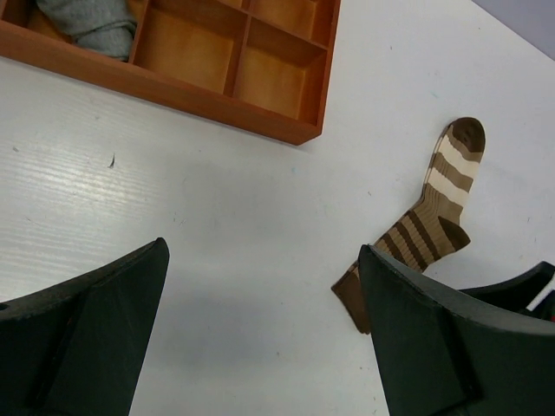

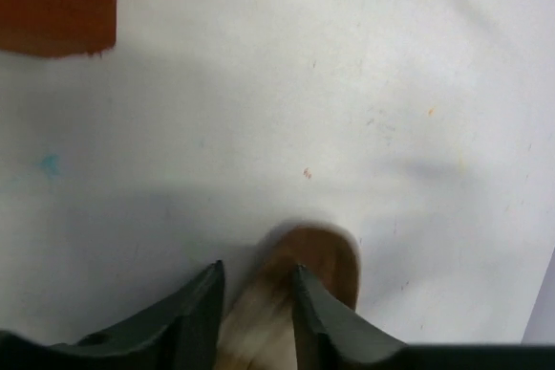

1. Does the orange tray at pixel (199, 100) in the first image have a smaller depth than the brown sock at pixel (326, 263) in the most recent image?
nope
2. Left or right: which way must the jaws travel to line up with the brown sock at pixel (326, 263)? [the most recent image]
right
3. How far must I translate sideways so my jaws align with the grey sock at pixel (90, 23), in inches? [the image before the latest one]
5.3 to the left
